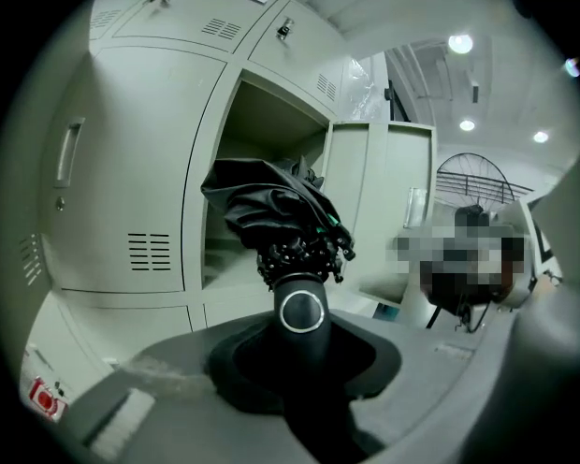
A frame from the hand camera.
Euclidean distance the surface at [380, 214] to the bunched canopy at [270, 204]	27.5 centimetres.
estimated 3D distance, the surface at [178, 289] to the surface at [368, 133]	50.7 centimetres.
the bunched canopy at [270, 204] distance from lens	8.8 centimetres.
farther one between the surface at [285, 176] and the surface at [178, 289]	The surface at [178, 289].
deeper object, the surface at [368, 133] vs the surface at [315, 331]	The surface at [368, 133].
